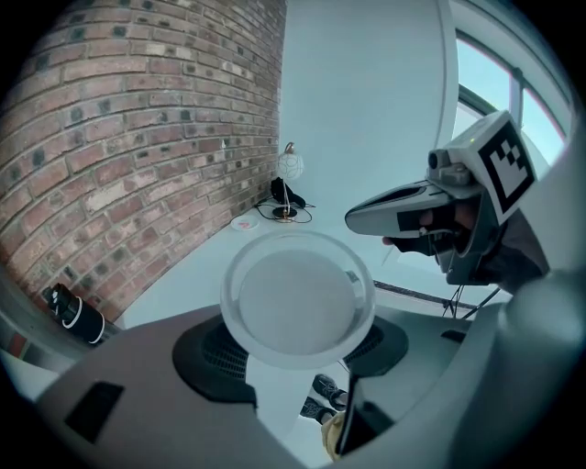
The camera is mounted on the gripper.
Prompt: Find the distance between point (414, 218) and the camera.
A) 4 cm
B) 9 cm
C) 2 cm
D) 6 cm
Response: B

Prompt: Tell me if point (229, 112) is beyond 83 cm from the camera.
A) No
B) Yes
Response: A

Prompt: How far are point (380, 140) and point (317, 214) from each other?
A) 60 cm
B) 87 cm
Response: A

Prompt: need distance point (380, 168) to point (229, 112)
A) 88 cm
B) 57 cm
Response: A

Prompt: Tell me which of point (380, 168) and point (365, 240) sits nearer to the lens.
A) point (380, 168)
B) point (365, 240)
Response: A

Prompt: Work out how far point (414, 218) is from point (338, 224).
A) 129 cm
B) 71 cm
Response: B

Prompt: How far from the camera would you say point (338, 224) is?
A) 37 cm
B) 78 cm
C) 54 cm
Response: B

